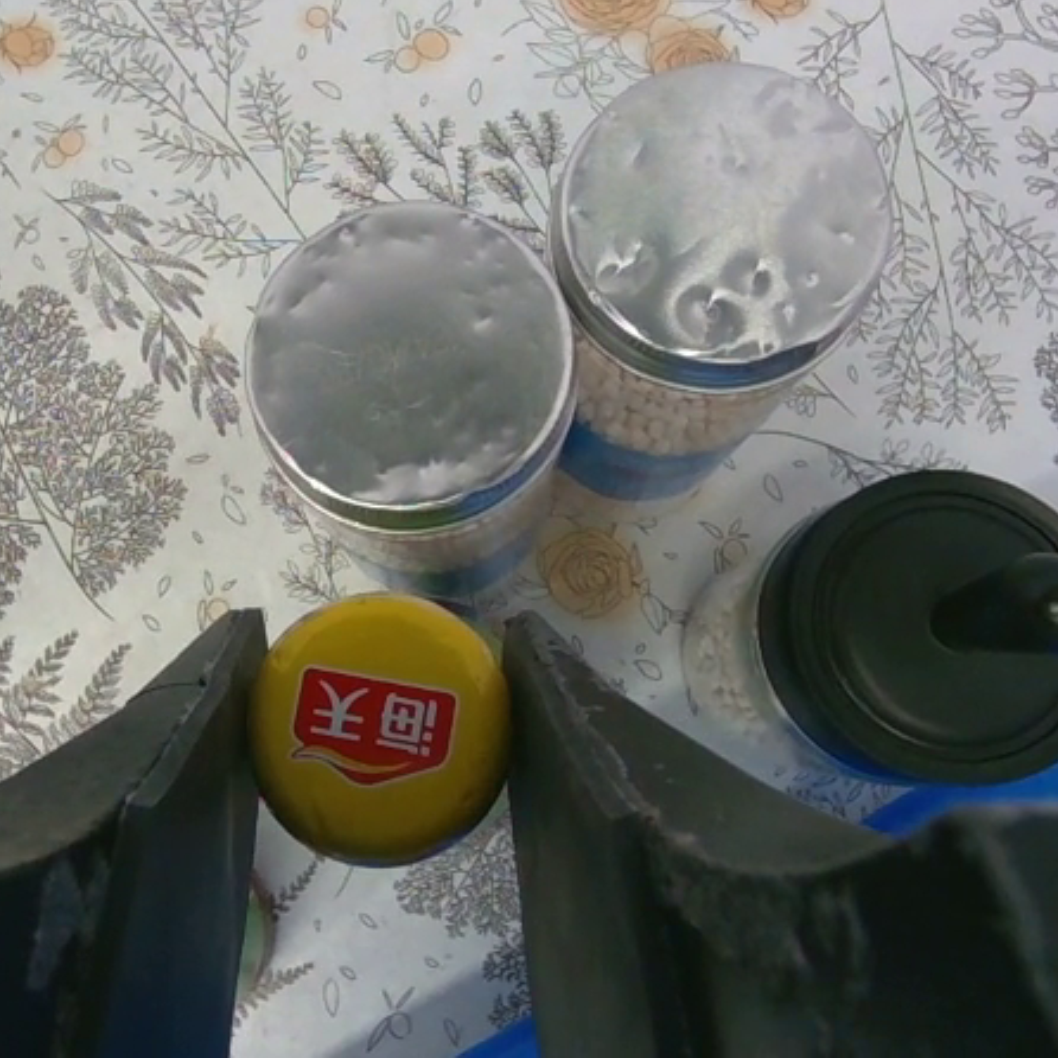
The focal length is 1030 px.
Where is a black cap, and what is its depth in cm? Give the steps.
Location: (935, 606)
Edge pixels: (939, 473), (939, 781)
Size in the image = 781 − 473 = 308 px
True size ≈ 5.9 cm
Depth = focal length × true size ÷ size in the image = 1030 × 5.9 ÷ 308 = 19.7 cm
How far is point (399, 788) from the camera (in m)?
0.119
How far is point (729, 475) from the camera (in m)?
0.315
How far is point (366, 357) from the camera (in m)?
0.174
